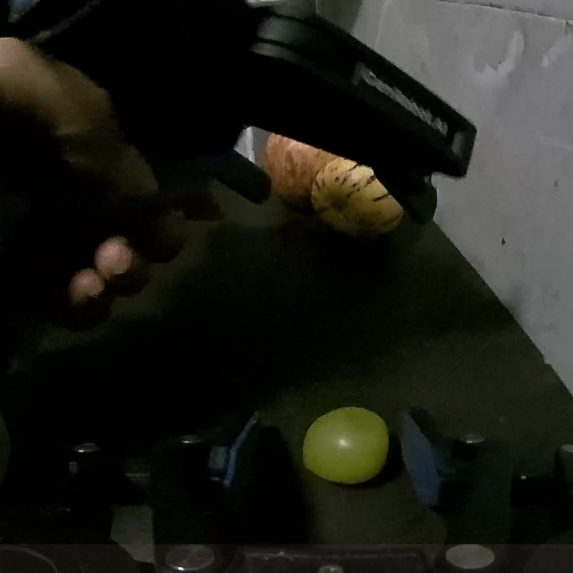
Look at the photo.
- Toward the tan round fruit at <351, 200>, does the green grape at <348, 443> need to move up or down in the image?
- up
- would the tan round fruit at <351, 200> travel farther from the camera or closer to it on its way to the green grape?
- closer
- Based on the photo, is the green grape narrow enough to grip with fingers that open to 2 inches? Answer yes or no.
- yes
